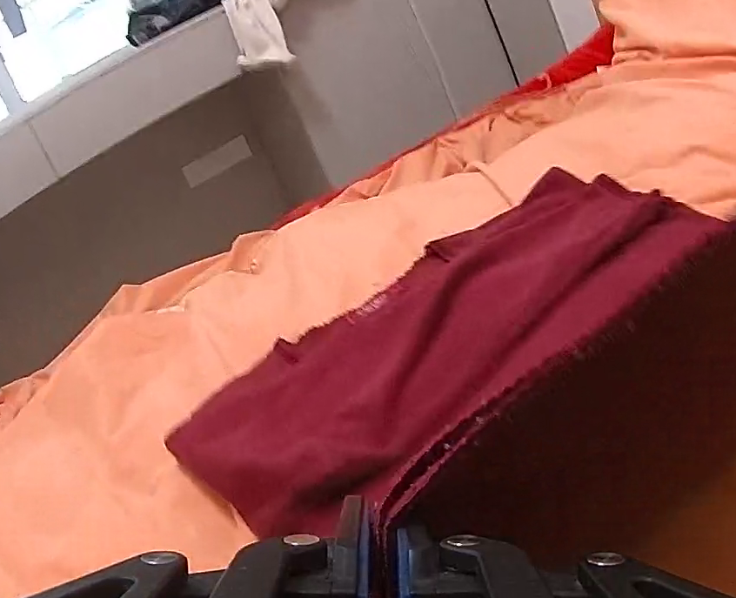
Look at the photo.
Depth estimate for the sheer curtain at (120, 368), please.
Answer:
This image doesn't seem to have a sheer curtain in it.
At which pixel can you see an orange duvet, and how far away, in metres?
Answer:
(115, 453), 0.56 m
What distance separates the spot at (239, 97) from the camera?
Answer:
2.23 m
